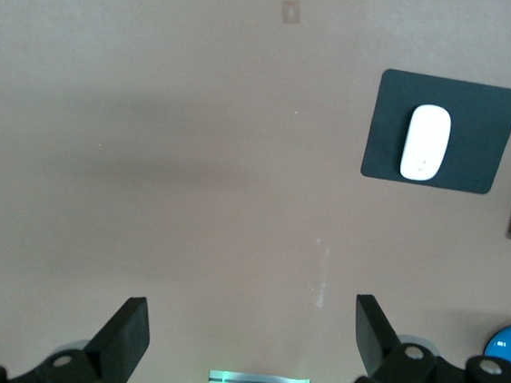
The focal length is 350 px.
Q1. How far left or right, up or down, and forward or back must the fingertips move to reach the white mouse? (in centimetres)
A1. 22.7 cm right, 9.0 cm up and 34.1 cm forward

